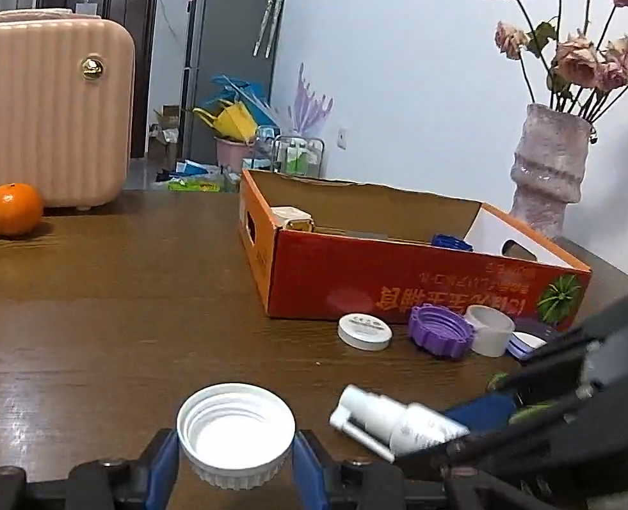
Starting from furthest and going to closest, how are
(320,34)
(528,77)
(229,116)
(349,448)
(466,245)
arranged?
(229,116) > (320,34) > (528,77) > (466,245) > (349,448)

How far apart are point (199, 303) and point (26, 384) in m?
0.15

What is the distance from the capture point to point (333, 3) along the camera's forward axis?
6.961ft

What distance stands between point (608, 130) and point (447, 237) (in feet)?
1.81

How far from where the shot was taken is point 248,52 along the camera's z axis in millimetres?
2915

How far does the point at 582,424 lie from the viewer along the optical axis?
0.425 feet

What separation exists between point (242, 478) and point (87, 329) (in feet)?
0.68

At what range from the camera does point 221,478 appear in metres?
0.14

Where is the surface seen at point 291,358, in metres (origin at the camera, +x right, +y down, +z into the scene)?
(-0.014, 0.068, 0.311)

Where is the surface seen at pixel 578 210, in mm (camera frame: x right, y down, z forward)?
(572, -112, 916)

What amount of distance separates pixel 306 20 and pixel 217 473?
2720mm

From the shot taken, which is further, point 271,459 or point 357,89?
point 357,89

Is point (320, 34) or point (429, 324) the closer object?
point (429, 324)

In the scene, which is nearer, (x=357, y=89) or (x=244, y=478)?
(x=244, y=478)

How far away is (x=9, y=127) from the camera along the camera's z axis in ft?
1.44

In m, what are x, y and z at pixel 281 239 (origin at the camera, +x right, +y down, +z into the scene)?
(-0.022, -0.011, 0.332)

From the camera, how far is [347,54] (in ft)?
6.59

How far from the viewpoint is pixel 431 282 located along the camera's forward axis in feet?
1.23

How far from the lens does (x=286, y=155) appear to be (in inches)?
82.04

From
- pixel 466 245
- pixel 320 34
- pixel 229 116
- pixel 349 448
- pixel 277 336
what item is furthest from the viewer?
pixel 229 116

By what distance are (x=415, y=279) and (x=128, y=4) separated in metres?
4.71

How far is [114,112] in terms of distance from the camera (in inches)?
19.17

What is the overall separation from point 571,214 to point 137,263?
89.9 cm
